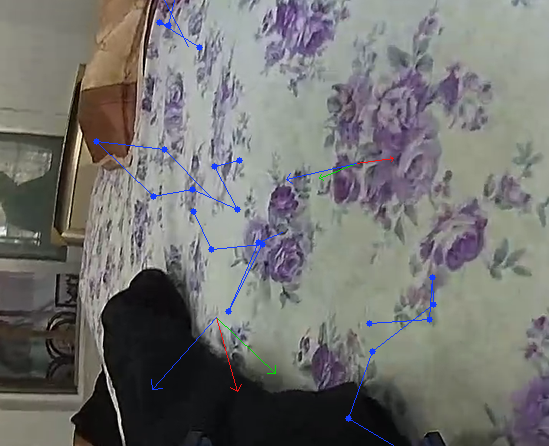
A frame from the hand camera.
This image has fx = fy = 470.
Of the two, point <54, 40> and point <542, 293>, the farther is point <54, 40>.
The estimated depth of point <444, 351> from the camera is 5 inches.
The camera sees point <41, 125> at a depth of 63 inches.
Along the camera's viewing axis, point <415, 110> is 6 inches out.
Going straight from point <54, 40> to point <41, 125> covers 13 inches.
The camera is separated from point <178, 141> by 16 inches.
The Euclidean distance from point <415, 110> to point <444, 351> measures 3 inches.
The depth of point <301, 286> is 8 inches.
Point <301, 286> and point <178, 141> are 10 inches apart.
